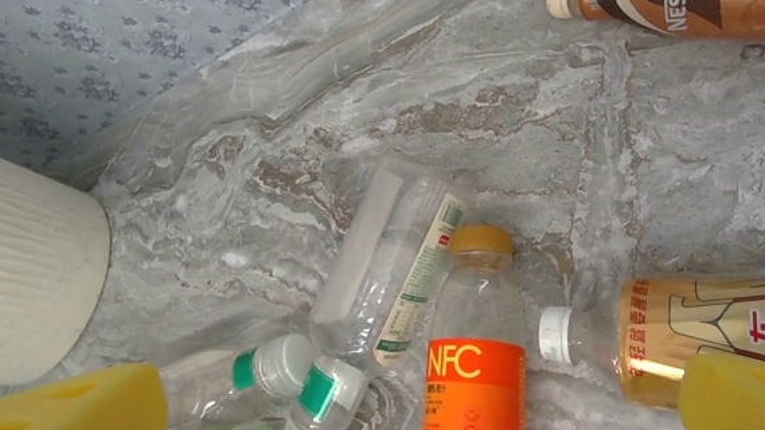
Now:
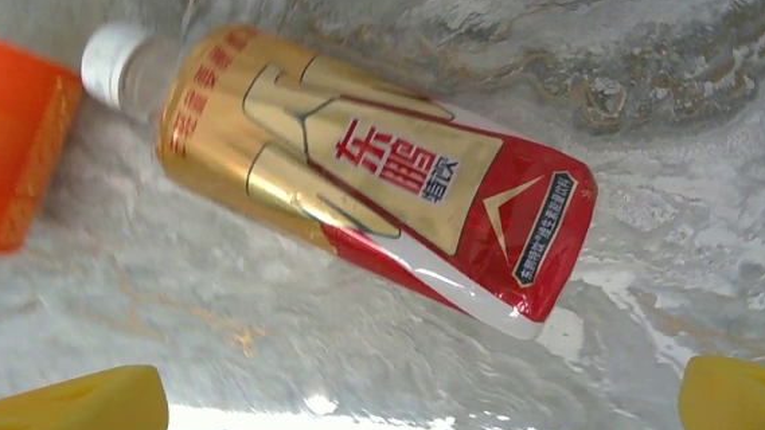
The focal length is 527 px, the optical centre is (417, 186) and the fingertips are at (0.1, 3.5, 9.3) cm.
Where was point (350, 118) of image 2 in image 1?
[749, 312]
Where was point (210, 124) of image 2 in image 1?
[653, 346]
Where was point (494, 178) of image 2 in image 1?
out of view
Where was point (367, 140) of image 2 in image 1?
out of view
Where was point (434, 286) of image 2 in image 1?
out of view
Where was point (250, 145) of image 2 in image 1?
[688, 352]
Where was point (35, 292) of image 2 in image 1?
out of view
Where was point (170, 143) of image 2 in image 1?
[629, 369]
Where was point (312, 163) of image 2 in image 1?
[739, 351]
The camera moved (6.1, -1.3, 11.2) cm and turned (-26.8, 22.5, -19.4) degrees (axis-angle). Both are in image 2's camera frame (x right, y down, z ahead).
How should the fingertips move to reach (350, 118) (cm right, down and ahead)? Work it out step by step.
Match in image 1: (749, 312)
Lens distortion: small
Corrected for the turn = (749, 312) rotated by (26.8, -22.5, 19.4) degrees = (492, 118)
Shift in x = 492 - 350 = 142 px
Pixels from centre = 492 - 417 = 75 px
Depth = (focal length · move right - pixels from centre · move ahead) / shift = (527 · 6.1 - 75 · 11.2) / 142 = (3214.7 - 840) / 142 = 2374.7 / 142 = 16.7 cm
Right of the camera = (x - centre x) · depth / focal length = (350 - 417) · 16.7 / 527 = -2.1 cm
Down from the camera = (y - centre y) · depth / focal length = (118 - 186) · 16.7 / 527 = -2.2 cm
Offset = (right, down, depth) - fingertips = (-2.1, -2.2, 16.7) - (0.1, 3.5, 9.3) = (-2.2, -5.7, 7.4) cm
If I closed now, would that point be between the fingertips? no
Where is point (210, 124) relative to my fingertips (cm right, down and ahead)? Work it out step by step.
Match in image 1: (653, 346)
Lens distortion: small
Corrected for the turn = (653, 346) rotated by (26.8, -22.5, 19.4) degrees = (409, 121)
Shift in x = 409 - 210 = 199 px
Pixels from centre = 409 - 417 = -8 px
Depth = (focal length · move right - pixels from centre · move ahead) / shift = (527 · 6.1 - (-8) · 11.2) / 199 = (3214.7 - (-89.6)) / 199 = 3304.3 / 199 = 16.6 cm
Right of the camera = (x - centre x) · depth / focal length = (210 - 417) · 16.6 / 527 = -6.5 cm
Down from the camera = (y - centre y) · depth / focal length = (124 - 186) · 16.6 / 527 = -2.0 cm
Offset = (right, down, depth) - fingertips = (-6.5, -2.0, 16.6) - (0.1, 3.5, 9.3) = (-6.6, -5.5, 7.3) cm
If I closed now, would that point be between the fingertips? no
